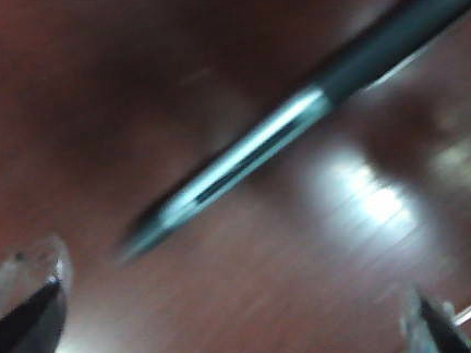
In the wrist view, how should the gripper be shifted to sit in line with the black pen at (326, 89)?
Move 0.9 inches right and 0.5 inches up.
How far ahead of the fingertips is the black pen at (326, 89), measured along the gripper's pointing direction?
That'd be 2.6 inches.
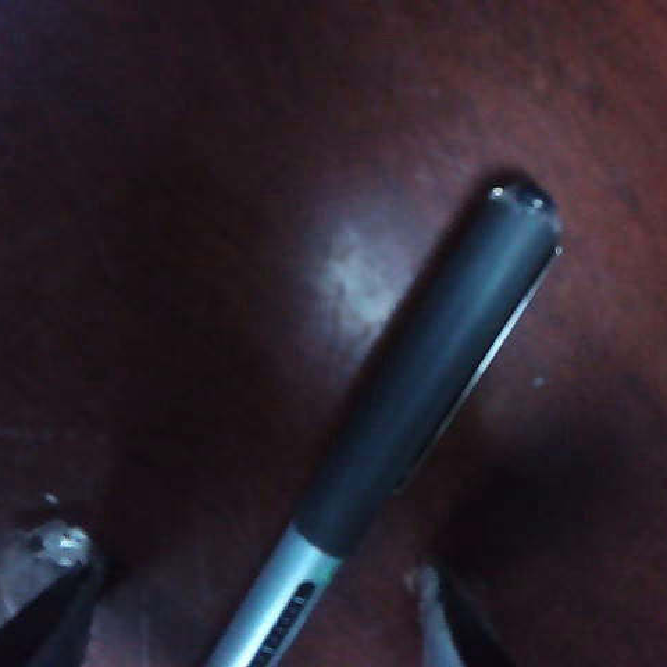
In the wrist view, how should the gripper be shifted to sit in line with the pen?
Move 0.9 inches right and 0.9 inches up.
How far ahead of the fingertips is the pen, measured along the gripper's pointing direction?
That'd be 0.4 inches.
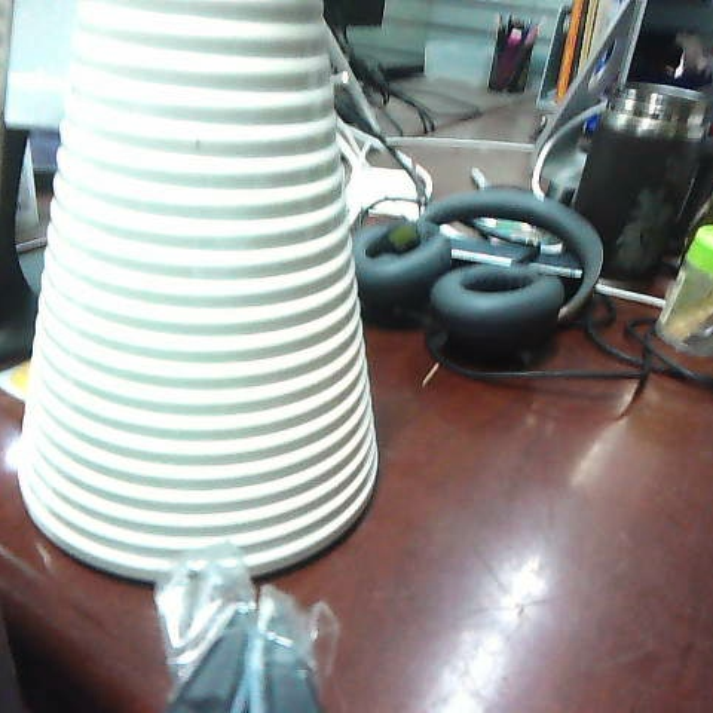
How far ahead of the fingertips is the white ribbed cone, measured along the gripper's pointing direction?
That'd be 6.0 inches.
